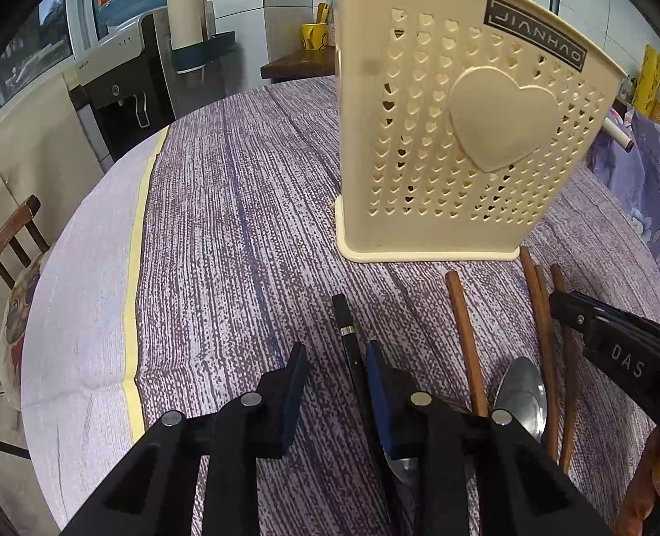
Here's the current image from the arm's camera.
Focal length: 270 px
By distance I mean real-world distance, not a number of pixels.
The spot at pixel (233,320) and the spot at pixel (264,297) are 2.2 cm apart.
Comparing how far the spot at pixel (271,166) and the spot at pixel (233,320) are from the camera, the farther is the spot at pixel (271,166).
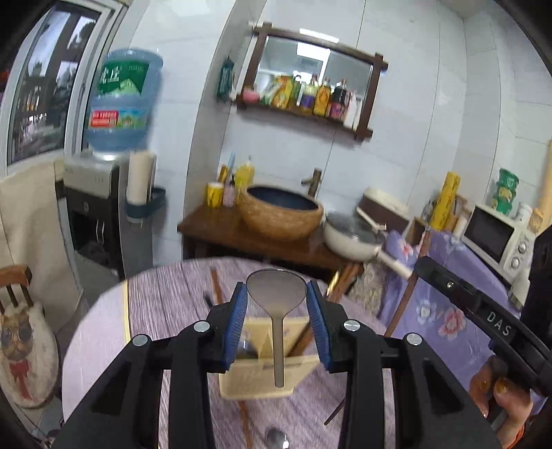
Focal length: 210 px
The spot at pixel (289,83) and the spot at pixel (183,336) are 113.4 cm apart.
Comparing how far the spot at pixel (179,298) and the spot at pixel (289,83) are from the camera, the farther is the spot at pixel (289,83).
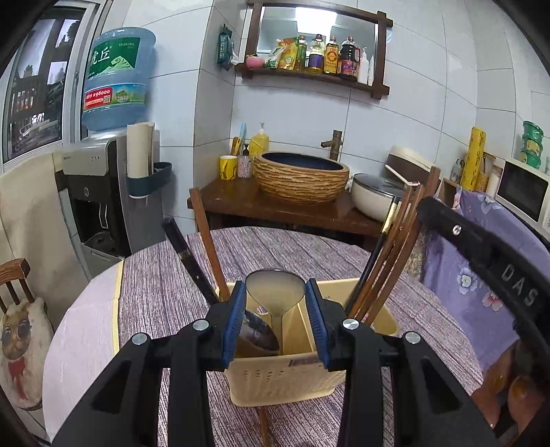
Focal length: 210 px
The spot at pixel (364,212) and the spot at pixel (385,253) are 60.3 cm apart.
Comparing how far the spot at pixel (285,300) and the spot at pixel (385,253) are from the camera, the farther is the spot at pixel (385,253).
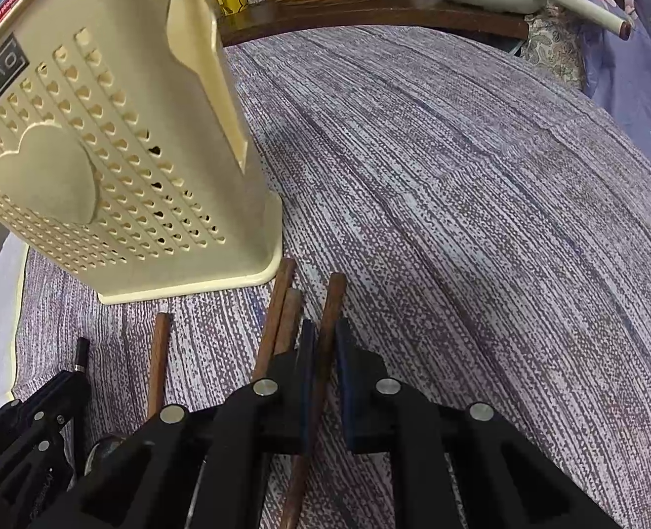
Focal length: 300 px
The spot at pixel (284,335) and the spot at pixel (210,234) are 5.4 cm apart.
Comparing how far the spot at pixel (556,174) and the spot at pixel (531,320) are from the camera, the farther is the spot at pixel (556,174).
